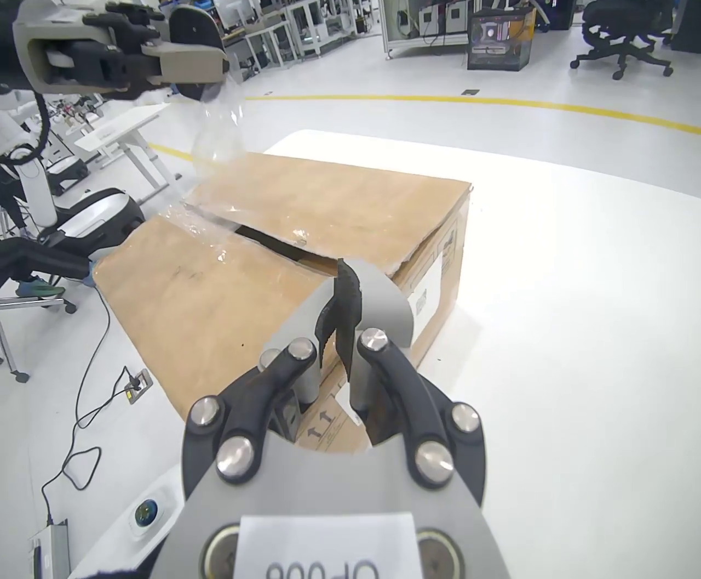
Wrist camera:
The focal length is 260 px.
estimated depth of the point at x=338, y=472 (inches):
2.2
more distant of the point at x=444, y=344 / the point at x=412, y=475:
point at x=444, y=344
the point at x=518, y=277 camera range (inches):
12.5
range to the point at x=423, y=48 (inches):
119.2
the point at x=541, y=242 depth value (inches):
13.3
sensor-to-point at x=401, y=31 distance (inches):
111.8
